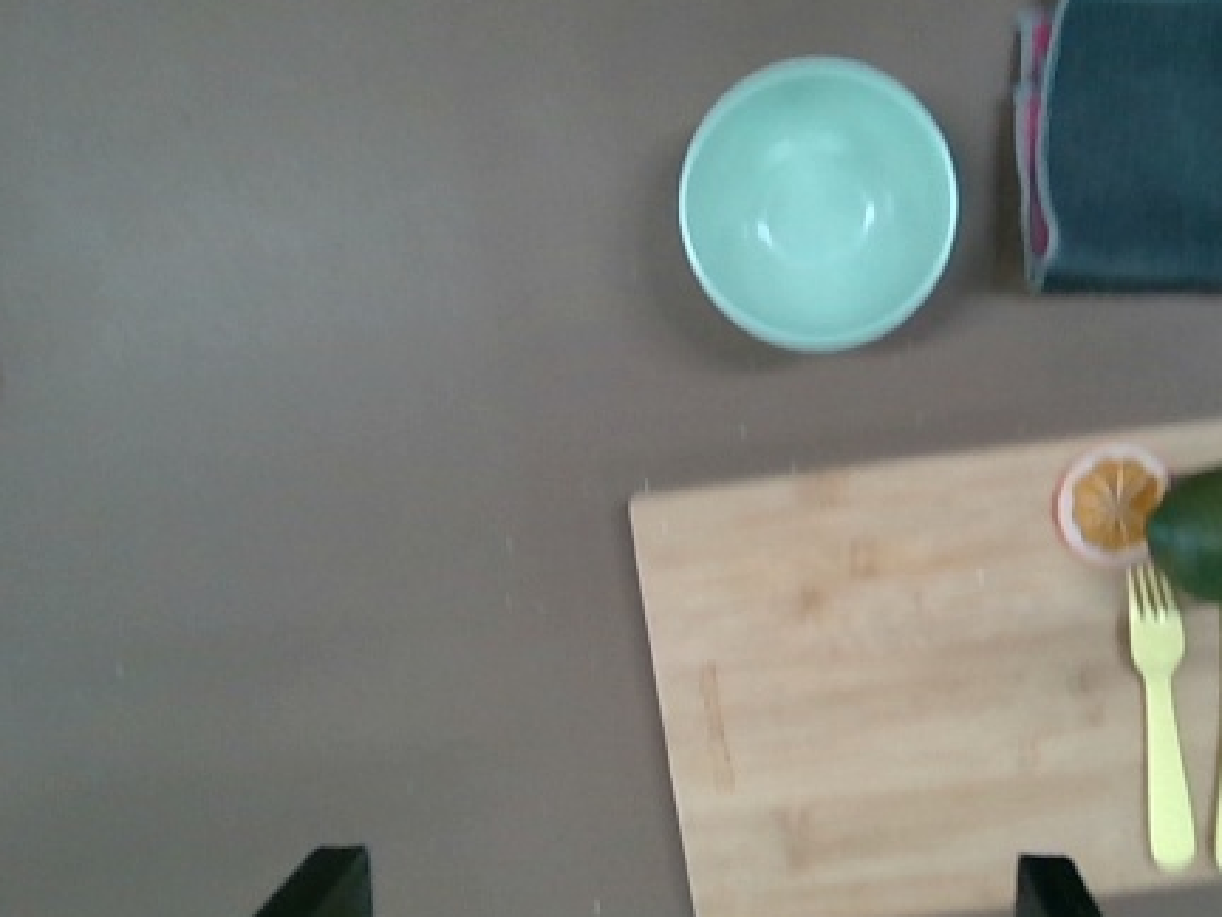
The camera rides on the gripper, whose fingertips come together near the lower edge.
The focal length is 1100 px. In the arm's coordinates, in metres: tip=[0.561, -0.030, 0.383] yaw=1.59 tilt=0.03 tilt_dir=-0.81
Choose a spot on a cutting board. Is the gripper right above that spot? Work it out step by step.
Cutting board: at (898, 689)
Spot straight below the gripper: (762, 502)
Error right in the image ≈ 0.067 m
Error up in the image ≈ -0.096 m
Image right, in the arm's axes = (cos(yaw), sin(yaw)) = (cos(1.59), sin(1.59)) = (-0.019, 1.000)
Image up, in the arm's axes = (-sin(yaw), cos(yaw)) = (-1.000, -0.019)
Move = error right × image right + error up × image up = 0.067 × (-0.019, 1.000) + (-0.096) × (-1.000, -0.019) = (0.095, 0.069) m
Goal = tip + move = (0.561, -0.030) + (0.095, 0.069) = (0.656, 0.039) m
Distance to move = √(0.095² + 0.069²) = 0.117 m
Lined up (within 0.02 m)? 0.117 ≥ 0.02, so no
